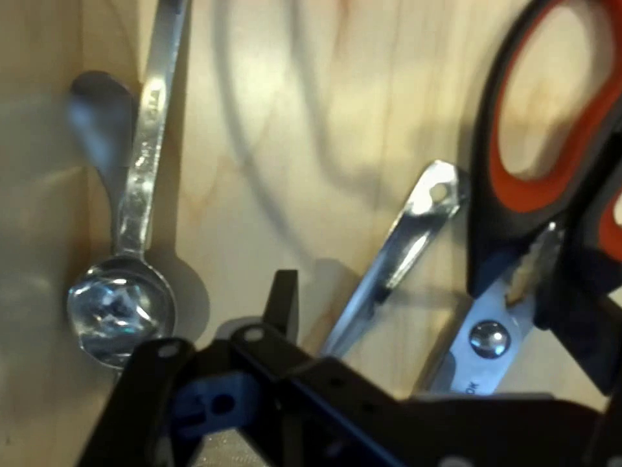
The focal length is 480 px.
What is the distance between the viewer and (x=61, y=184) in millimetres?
187

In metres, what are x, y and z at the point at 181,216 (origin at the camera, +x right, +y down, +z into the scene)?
(-0.052, -0.007, 0.196)

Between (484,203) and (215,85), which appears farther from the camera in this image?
(215,85)

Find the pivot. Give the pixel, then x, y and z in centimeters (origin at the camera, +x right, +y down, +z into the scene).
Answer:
(489, 340), at (6.9, 4.1, 18.1)

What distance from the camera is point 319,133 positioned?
0.18 meters

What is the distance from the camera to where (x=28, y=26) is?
0.526 feet

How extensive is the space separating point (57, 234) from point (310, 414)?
142 mm

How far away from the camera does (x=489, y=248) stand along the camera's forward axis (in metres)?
0.16

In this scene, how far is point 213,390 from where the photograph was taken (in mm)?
113

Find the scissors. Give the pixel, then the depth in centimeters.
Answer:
[519, 224], 15.6 centimeters

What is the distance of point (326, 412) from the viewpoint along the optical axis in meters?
0.08

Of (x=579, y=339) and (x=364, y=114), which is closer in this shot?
(x=579, y=339)

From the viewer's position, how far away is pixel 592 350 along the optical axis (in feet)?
0.43

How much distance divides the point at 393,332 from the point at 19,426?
143 millimetres

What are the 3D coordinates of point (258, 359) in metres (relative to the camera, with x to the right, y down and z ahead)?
(-0.012, 0.028, 0.106)

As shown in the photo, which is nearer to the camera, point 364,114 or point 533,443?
point 533,443

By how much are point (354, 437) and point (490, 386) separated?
0.419ft

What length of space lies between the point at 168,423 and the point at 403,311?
0.12 m

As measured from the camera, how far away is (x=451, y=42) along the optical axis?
0.16 meters
